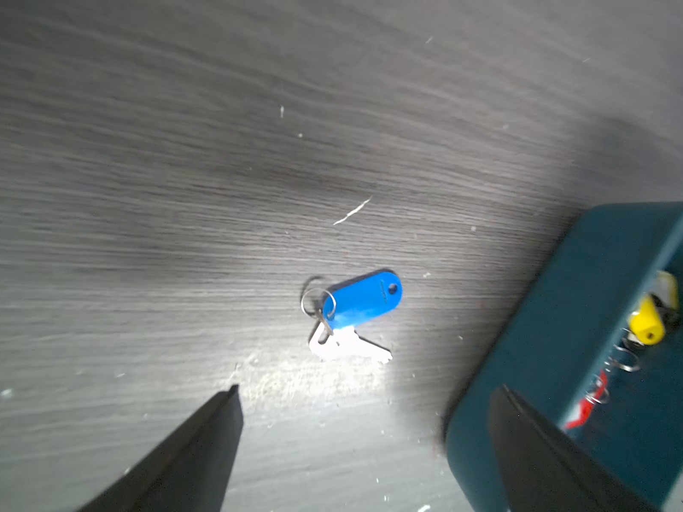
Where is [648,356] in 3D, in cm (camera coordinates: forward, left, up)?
(23.5, -26.9, -8.3)

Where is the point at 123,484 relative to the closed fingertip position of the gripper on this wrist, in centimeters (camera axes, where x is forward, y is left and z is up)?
(-3.4, 5.0, 0.4)

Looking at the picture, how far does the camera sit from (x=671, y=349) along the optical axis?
0.23 m

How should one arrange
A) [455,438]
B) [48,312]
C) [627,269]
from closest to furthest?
[48,312] → [627,269] → [455,438]

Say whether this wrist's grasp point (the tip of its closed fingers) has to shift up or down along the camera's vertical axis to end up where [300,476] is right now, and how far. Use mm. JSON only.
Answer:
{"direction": "down", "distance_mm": 75}

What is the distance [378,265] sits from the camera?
0.543ft

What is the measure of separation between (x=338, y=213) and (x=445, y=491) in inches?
8.50

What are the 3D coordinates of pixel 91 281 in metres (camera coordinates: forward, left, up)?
(0.126, 0.104, -0.010)

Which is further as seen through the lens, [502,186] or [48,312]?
[502,186]

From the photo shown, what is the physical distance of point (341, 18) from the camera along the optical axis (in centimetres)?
13.5

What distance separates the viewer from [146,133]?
4.80 inches

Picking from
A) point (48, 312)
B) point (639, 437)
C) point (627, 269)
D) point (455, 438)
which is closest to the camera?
point (48, 312)

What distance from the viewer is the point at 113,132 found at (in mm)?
119

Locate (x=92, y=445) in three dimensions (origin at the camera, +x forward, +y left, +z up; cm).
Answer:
(13.8, 11.1, -8.0)

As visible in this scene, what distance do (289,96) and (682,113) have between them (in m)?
0.34

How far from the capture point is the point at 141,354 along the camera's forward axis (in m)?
0.14

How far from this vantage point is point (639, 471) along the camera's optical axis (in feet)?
0.68

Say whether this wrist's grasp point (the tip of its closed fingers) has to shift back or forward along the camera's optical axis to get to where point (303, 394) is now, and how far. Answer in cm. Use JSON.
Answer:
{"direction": "forward", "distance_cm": 7.0}

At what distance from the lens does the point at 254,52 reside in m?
0.13

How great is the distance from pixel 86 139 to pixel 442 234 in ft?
0.57

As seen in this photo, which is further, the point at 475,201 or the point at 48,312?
the point at 475,201

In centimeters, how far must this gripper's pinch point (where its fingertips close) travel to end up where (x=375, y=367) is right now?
8.5

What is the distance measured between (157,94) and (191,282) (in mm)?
76

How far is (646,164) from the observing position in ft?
0.74

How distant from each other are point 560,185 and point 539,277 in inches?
2.55

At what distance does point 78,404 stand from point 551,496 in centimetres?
17.7

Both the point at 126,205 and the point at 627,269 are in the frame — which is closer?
the point at 126,205
